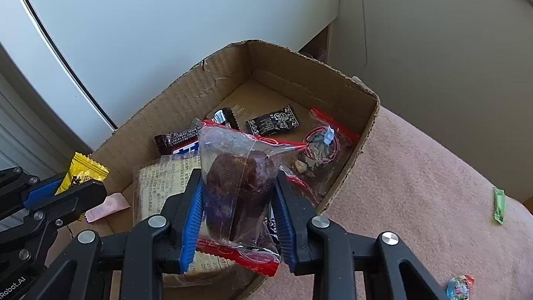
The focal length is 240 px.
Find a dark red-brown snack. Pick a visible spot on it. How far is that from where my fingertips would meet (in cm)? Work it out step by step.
Where the fingertips would meet: at (237, 182), depth ≈ 12.9 cm
Dark red-brown snack: at (239, 183), depth ≈ 9.6 cm
Ahead = object depth - fingertip depth = 9.6 - 12.9 = -3.3 cm
Right of the fingertips ≈ 0.1 cm
Down from the fingertips ≈ -0.9 cm
Distance = √(ahead² + right² + down²) = √((-3.3)² + 0.1² + (-0.9)²) = 3.4 cm
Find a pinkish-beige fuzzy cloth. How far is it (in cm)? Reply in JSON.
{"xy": [406, 185], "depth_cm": 17.8}
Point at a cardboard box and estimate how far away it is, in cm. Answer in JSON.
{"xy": [258, 77], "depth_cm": 28.7}
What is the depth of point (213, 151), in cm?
10.5
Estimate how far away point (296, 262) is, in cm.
6.4
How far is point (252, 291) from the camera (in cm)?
10.6
